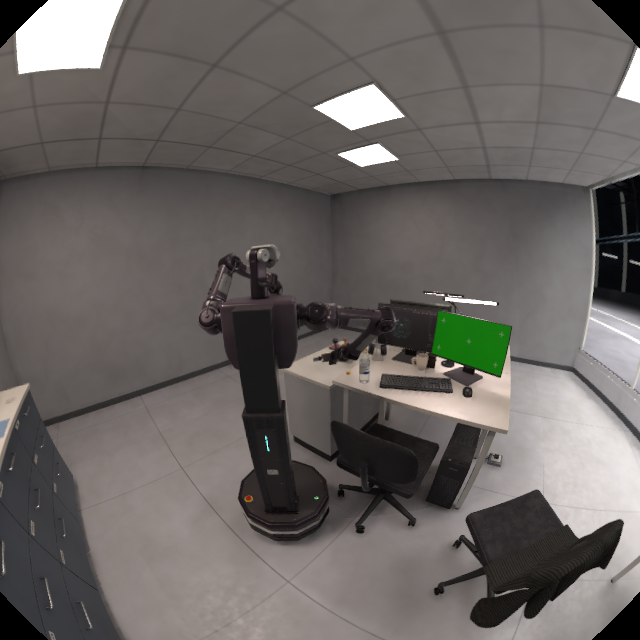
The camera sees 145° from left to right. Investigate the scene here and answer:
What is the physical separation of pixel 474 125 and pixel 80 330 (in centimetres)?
449.2

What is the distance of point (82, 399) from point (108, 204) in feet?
7.38

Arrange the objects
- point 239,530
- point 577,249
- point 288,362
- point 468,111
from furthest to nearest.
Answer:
point 577,249 > point 468,111 > point 239,530 > point 288,362

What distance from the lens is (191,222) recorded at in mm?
2786

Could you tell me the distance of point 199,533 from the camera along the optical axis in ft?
3.32

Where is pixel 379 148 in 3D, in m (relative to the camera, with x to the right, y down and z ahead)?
(0.683, -1.968, 2.386)

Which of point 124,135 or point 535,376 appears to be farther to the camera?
point 535,376

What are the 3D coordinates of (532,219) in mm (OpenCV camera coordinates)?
(3078, -1456, 2542)

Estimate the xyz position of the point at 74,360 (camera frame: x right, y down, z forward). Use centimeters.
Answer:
(-273.1, 45.0, 184.1)

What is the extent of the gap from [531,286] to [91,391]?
596.7 centimetres

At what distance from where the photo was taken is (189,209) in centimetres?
272.3

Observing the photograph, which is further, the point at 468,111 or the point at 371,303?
the point at 371,303

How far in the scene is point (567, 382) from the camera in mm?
2227

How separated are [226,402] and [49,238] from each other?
2.75 metres

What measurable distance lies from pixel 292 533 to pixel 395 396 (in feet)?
3.07

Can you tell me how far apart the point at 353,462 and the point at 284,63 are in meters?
2.32

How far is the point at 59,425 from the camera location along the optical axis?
1.58 metres

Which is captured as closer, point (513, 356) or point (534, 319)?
point (534, 319)

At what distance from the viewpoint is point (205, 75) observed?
3.176 feet

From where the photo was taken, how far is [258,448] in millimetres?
909

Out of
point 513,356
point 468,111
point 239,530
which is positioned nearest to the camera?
point 239,530

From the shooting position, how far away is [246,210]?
338.5 cm

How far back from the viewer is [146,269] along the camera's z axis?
8.037ft
